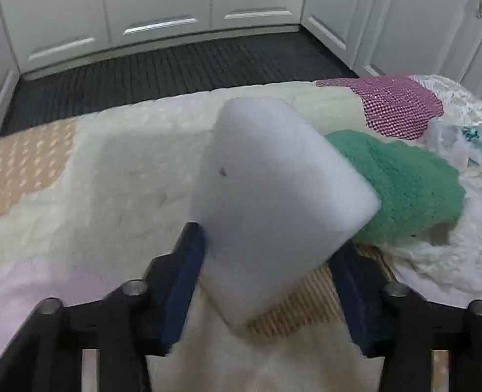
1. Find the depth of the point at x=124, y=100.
39.1 in, roughly.
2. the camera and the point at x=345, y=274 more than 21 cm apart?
no
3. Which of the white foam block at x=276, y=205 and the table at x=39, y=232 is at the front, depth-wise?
The white foam block is nearer the lens.
